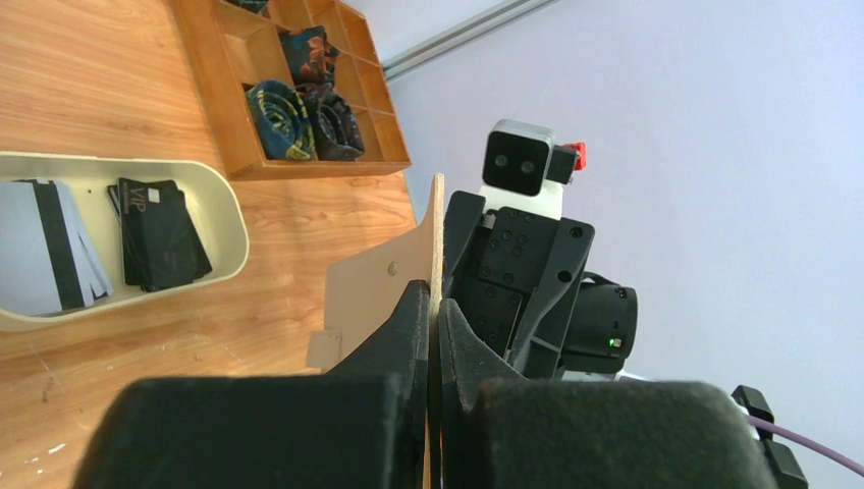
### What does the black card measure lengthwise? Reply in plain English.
The longest measurement of the black card is around 0.084 metres.

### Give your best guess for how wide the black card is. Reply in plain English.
A grasp on the black card requires a jaw opening of about 0.054 metres.

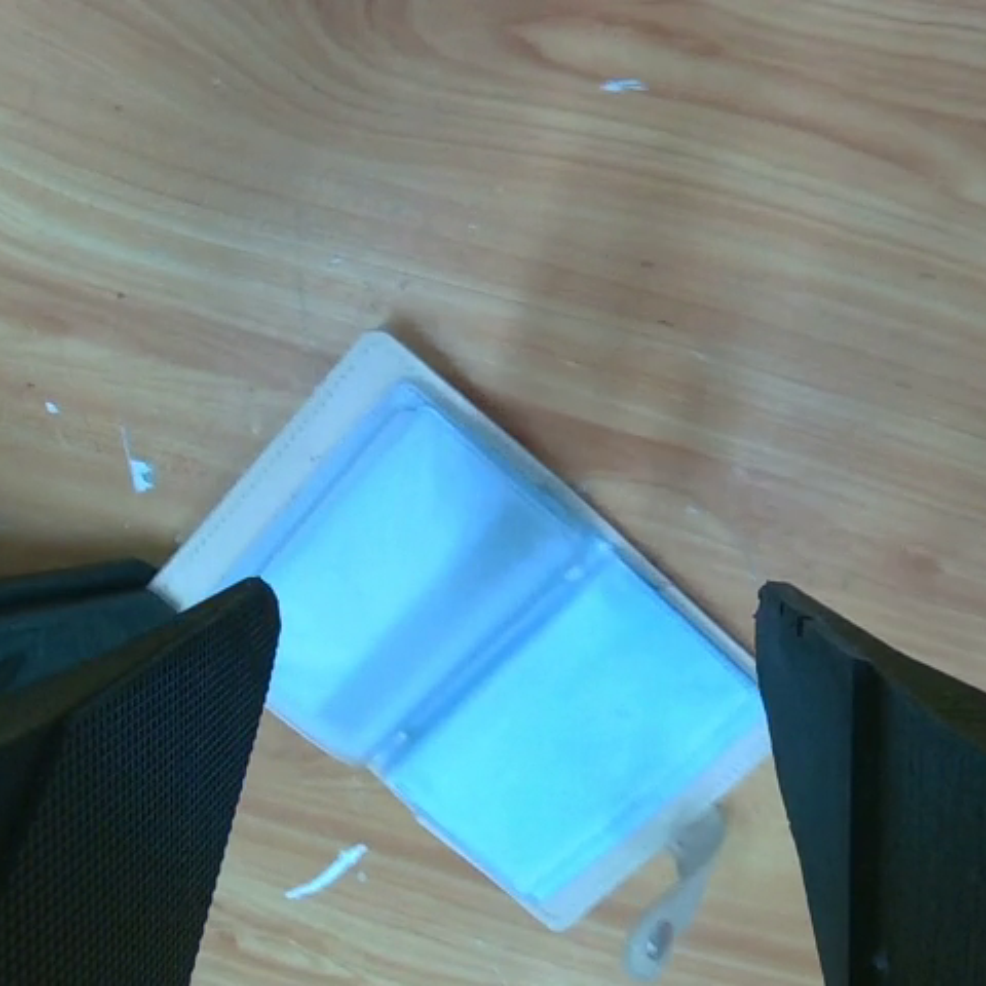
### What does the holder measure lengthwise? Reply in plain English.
The longest measurement of the holder is around 0.177 metres.

